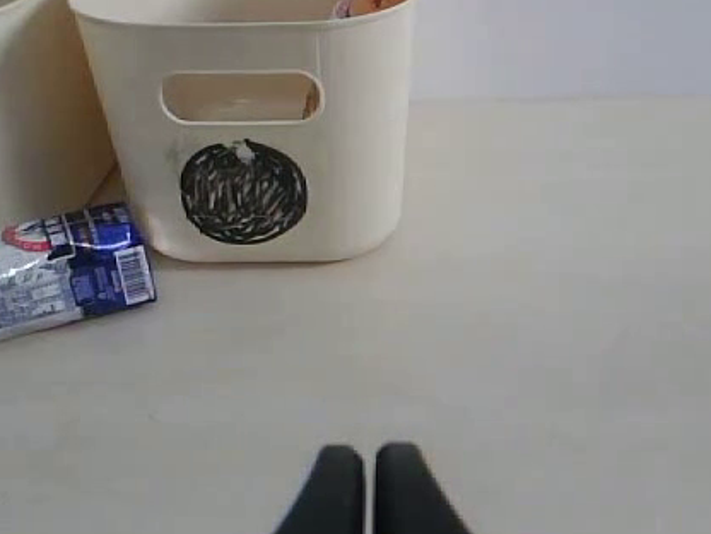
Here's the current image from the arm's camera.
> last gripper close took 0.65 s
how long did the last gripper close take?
0.65 s
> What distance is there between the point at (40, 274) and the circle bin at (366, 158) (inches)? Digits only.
6.9
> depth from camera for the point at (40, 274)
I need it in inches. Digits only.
16.7
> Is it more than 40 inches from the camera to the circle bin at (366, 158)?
No
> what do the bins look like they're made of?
Plastic, by the look of it
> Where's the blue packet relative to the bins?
It's lying on the table in front of the bins, at the left.
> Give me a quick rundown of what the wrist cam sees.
A pale tabletop with two cream-colored bins at the back left, one of them marked with a scribbled black circle and the other cut off by the frame edge. A shiny blue and silver packet lies on the table at the left. Two dark gripper fingertips show at the bottom, and the right side of the table is clear.
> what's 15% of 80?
15% of 80 is 12.
